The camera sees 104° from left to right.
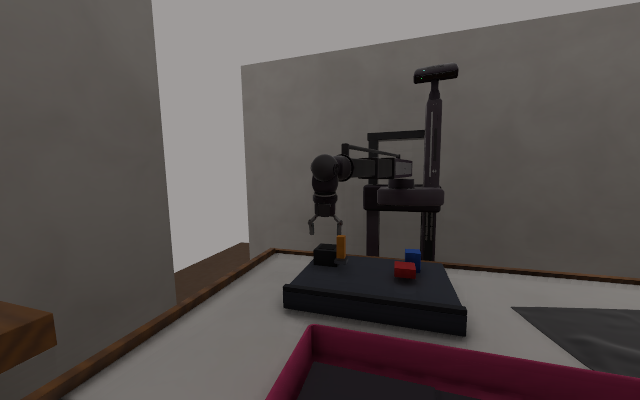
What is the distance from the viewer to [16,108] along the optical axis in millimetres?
778

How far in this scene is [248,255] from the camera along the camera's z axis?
3.103m

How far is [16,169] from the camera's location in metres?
0.780

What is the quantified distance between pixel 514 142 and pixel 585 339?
187.4 cm

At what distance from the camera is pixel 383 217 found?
2209mm

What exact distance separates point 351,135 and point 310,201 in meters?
0.711

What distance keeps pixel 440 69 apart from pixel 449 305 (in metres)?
1.297

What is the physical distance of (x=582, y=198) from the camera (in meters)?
1.787

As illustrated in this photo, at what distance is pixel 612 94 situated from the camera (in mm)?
1679

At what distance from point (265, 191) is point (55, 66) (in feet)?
5.701

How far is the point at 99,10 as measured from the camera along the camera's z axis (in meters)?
0.988

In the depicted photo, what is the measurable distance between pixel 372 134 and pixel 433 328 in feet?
4.402

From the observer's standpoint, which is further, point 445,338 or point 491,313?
point 491,313

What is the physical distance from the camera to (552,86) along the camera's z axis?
1.766 m

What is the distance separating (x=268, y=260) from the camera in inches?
33.21

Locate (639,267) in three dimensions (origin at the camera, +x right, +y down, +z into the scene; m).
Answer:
(2.206, 0.466, 1.737)

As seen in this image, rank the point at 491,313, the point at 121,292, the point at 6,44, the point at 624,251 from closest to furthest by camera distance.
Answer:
the point at 491,313 < the point at 6,44 < the point at 121,292 < the point at 624,251

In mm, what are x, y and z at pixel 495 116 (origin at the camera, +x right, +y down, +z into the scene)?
(1314, -625, 1885)

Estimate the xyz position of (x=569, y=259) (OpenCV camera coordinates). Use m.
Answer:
(1.833, 0.437, 1.849)

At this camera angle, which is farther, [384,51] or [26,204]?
[384,51]

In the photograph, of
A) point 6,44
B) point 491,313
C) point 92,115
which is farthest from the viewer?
point 92,115

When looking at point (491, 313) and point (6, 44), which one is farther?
point (6, 44)

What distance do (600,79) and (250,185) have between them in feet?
9.230
